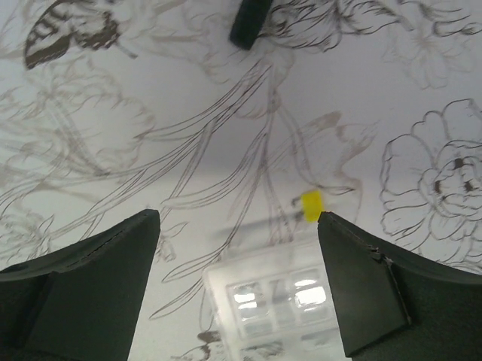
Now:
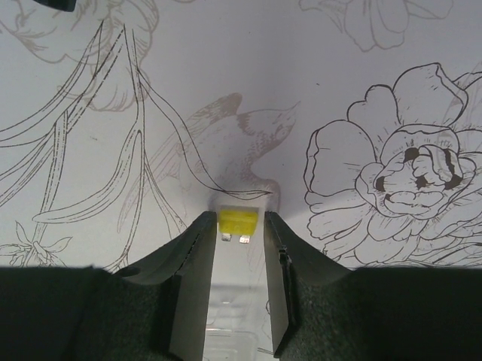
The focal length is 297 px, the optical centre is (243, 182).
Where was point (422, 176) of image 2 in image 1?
[469, 181]
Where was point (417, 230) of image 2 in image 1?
[469, 231]
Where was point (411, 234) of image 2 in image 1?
[465, 234]
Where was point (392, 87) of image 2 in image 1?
[441, 113]
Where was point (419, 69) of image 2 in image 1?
[458, 102]
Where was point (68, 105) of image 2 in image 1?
[220, 112]
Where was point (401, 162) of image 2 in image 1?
[452, 169]
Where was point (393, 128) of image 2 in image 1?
[444, 143]
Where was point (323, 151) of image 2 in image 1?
[395, 157]
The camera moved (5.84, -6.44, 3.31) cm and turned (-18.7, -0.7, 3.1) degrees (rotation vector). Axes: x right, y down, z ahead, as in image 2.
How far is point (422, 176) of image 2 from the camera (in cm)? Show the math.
Same point in image 1: (469, 181)
Lens distortion: small
Without the rotation = (469, 181) rotated by (18.7, 0.7, -3.1) degrees = (487, 66)
Parallax in y = 66 − 176 = -110 px
Pixels from centre = 66 − 182 = -116 px
Depth = (focal length × move down − pixels from centre × move ahead) ÷ parallax = (297 × (-6.44) − (-116) × 3.31) ÷ (-110) = (-1912.68 − (-383.96)) ÷ (-110) = -1528.72 ÷ (-110) = 13.9 cm
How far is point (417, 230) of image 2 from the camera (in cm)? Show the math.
Same point in image 1: (469, 231)
Lens distortion: small
Without the rotation = (469, 231) rotated by (18.7, 0.7, -3.1) degrees = (476, 121)
Parallax in y = 121 − 230 = -109 px
Pixels from centre = 121 − 182 = -61 px
Depth = (focal length × move down − pixels from centre × move ahead) ÷ parallax = (297 × (-6.44) − (-61) × 3.31) ÷ (-109) = (-1912.68 − (-201.91)) ÷ (-109) = -1710.77 ÷ (-109) = 15.7 cm
